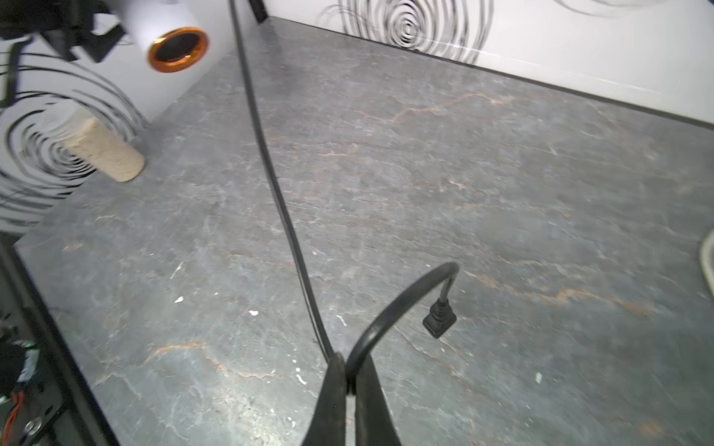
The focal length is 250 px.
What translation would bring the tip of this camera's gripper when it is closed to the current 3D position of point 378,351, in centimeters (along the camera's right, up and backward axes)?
(3.1, -8.6, -18.7)

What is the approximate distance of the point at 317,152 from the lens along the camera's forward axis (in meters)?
0.423

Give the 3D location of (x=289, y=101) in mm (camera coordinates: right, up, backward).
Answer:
(-118, 221, -491)

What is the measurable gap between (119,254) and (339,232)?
1.186 ft

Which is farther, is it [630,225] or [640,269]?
[630,225]

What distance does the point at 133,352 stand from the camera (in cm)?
32.9

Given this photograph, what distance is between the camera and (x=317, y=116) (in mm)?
460

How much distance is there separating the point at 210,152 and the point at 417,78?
1.329ft

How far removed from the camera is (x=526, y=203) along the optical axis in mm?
325

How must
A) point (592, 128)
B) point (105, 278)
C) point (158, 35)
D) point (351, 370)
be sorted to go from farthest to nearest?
point (105, 278) > point (592, 128) > point (158, 35) > point (351, 370)

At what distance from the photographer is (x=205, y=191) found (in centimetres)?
42.8

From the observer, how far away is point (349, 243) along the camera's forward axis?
1.124 ft

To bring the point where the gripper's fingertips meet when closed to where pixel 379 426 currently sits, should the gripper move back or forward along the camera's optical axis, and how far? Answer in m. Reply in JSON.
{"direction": "back", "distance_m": 0.034}

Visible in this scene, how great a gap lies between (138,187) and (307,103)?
34.5 cm

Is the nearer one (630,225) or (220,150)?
(630,225)

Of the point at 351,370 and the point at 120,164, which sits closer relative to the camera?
the point at 351,370

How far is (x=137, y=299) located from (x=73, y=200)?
0.287 meters

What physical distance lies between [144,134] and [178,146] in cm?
10.6

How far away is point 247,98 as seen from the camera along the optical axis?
1.695 feet

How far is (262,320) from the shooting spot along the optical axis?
1.044 ft

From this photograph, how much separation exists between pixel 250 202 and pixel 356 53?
366 mm

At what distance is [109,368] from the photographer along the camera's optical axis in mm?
325

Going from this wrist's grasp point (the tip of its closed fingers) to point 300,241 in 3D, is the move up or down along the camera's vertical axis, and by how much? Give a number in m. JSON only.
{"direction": "up", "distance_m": 0.025}

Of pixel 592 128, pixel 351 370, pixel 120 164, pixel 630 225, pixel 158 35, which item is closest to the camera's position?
pixel 351 370

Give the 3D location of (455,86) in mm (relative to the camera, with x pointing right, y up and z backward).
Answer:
(184, 220, -434)

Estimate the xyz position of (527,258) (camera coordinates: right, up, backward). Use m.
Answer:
(0.212, -0.041, -0.296)

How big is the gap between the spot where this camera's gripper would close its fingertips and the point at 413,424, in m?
0.216
